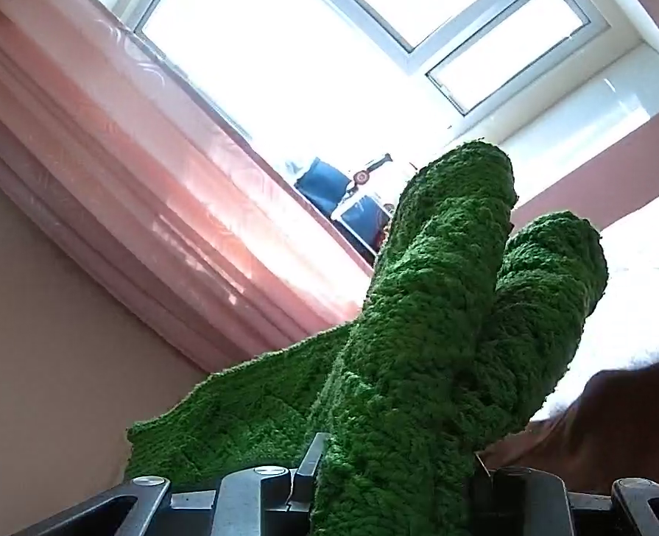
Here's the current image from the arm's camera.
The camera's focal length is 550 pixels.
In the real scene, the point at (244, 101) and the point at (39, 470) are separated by 6 ft, point to point.
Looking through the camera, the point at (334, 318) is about 6 ft away.
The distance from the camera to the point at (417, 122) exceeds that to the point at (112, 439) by 1 ft.
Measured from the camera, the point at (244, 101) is 8 ft away.
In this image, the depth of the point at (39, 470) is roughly 6 ft.
